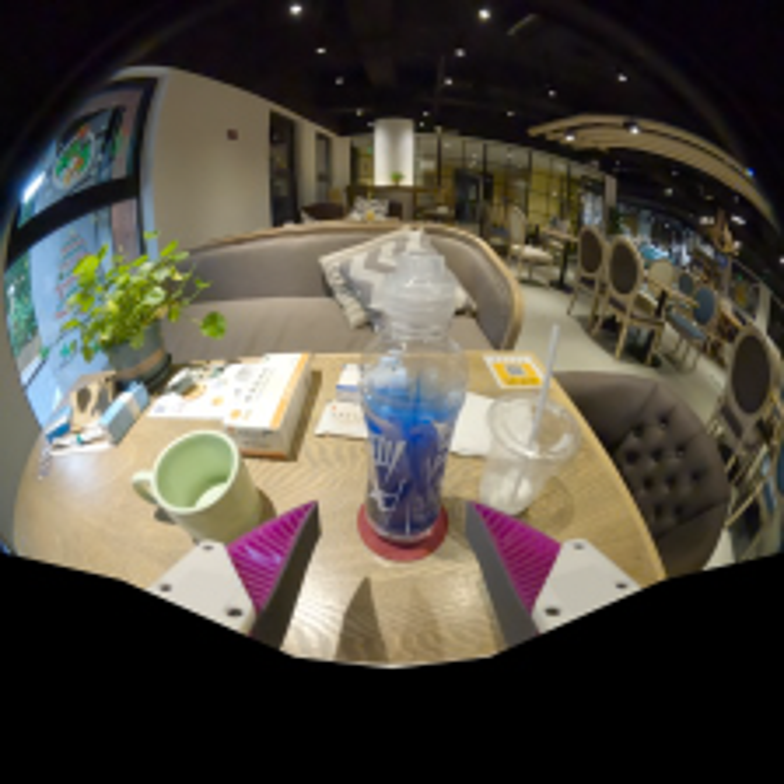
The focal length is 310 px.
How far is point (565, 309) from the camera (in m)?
2.88
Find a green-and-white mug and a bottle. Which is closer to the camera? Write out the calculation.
Green-and-white mug: pixel (201, 481), depth ~ 27.9 cm
Bottle: pixel (414, 376), depth ~ 15.0 cm
Comparison: 15.0 < 27.9
Closer to the camera: bottle
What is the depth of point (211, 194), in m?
1.70
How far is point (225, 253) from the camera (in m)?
1.25
